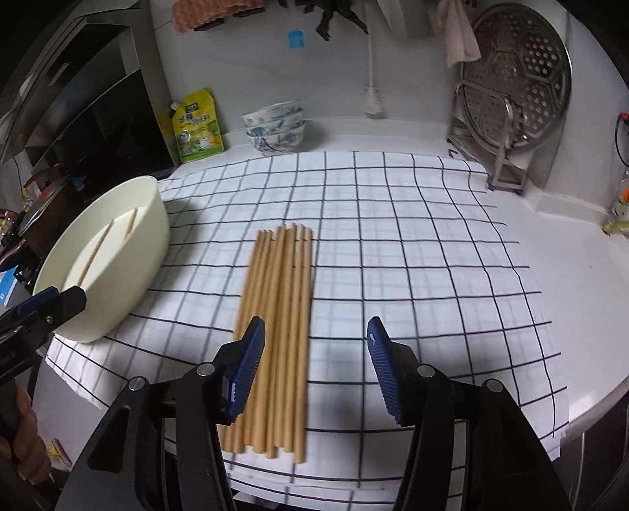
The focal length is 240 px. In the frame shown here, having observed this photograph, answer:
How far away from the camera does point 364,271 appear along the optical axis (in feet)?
0.785

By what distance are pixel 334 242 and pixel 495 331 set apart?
196mm

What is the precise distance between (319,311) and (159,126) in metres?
0.555

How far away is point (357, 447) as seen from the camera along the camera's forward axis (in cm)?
13.7

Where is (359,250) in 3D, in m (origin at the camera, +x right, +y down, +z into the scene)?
(0.047, -0.020, 0.258)

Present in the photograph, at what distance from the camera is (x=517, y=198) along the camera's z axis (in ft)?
0.984

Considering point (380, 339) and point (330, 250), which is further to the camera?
point (330, 250)

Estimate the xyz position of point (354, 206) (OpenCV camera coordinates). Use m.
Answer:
(0.050, -0.081, 0.307)

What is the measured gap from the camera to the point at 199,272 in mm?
260

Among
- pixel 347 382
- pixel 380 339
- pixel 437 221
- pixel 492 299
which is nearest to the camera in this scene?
pixel 380 339

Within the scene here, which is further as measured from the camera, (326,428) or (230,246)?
(230,246)

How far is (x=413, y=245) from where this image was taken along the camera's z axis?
0.837 ft

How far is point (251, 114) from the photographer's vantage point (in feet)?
1.154

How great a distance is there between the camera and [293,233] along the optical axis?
0.280m

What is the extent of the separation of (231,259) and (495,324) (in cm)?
29.1

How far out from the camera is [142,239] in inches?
8.53

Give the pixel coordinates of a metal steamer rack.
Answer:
[515, 74]

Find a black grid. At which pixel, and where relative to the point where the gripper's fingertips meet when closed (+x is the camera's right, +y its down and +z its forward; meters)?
(413, 256), offset (0.104, -0.050, 0.116)

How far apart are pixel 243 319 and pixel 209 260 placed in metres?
0.102
